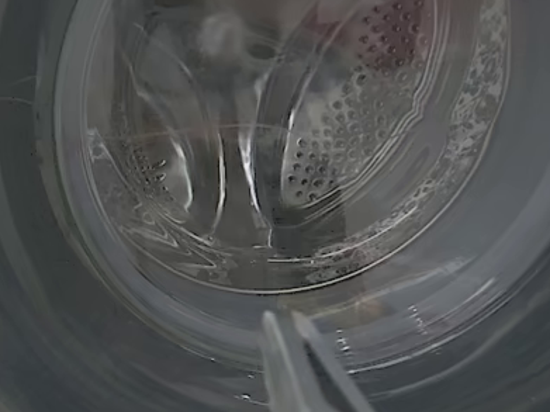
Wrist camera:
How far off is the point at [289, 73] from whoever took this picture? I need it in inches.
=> ~16.2 inches
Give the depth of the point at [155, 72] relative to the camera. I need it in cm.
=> ~38.0 centimetres
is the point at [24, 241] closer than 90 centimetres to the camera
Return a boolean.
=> true
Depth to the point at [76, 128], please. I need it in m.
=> ~0.361 metres
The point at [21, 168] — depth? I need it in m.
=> ~0.347 metres
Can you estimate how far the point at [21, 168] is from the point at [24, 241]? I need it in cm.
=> ~4.2 centimetres
